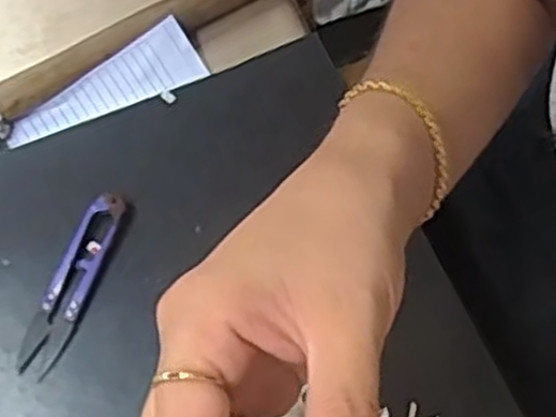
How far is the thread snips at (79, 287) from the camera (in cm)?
40.8
